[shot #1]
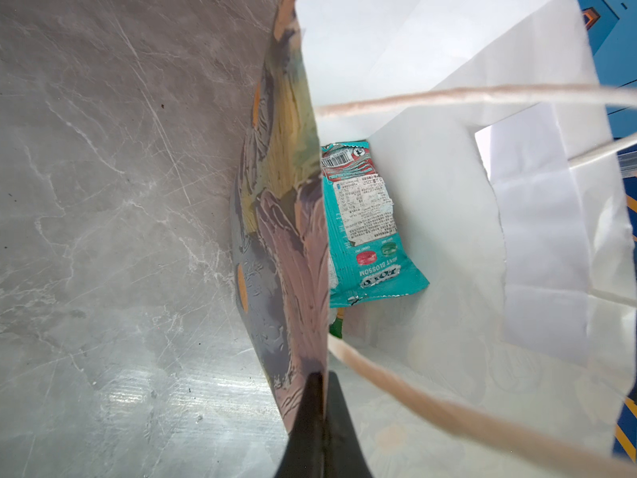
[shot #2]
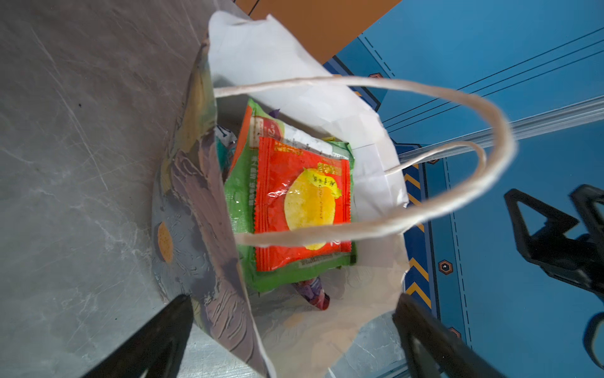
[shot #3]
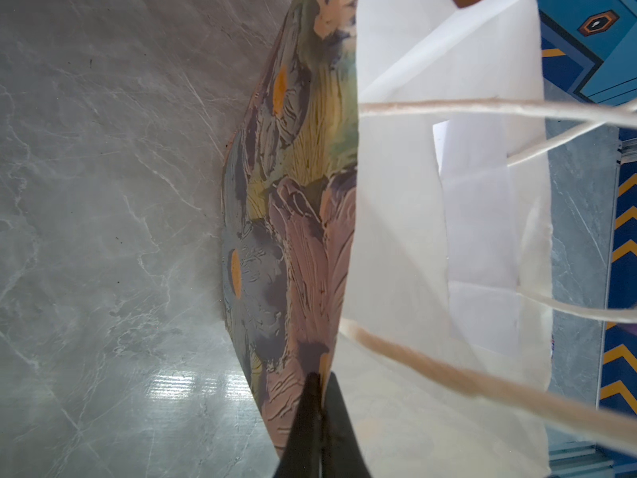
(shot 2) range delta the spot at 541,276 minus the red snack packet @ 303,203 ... 46.4 cm
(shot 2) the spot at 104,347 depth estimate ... 23.7 cm
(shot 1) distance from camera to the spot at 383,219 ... 26.4 cm
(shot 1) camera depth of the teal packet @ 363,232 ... 25.9 cm
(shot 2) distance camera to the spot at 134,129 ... 28.6 cm
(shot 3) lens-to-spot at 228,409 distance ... 32.9 cm
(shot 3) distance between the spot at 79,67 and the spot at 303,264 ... 34.1 cm
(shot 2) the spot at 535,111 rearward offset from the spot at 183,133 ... 52.1 cm
